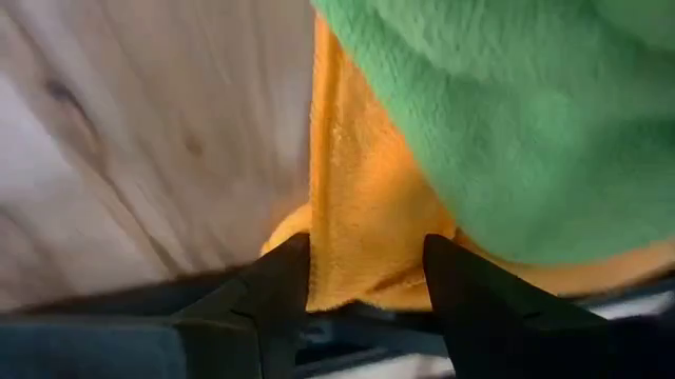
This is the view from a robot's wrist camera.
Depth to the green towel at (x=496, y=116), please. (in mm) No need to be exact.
I'd estimate 89 mm.
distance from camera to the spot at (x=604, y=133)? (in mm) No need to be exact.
Roughly 95 mm.
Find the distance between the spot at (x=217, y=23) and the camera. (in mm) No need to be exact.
About 72 mm from the camera.
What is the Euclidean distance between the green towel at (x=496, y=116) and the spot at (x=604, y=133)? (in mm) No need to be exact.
About 35 mm, straight-line.
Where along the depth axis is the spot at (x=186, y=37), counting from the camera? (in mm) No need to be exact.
About 73 mm.
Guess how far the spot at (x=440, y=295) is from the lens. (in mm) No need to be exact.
Its depth is about 92 mm.
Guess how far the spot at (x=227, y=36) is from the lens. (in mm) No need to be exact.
It's roughly 74 mm from the lens.
